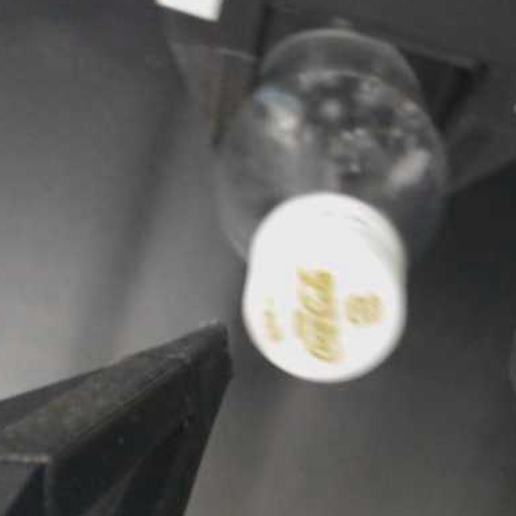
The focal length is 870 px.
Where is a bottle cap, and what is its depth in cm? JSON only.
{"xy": [324, 298], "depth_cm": 16.8}
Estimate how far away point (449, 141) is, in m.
0.27
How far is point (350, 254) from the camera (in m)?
0.17
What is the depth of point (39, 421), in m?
0.10
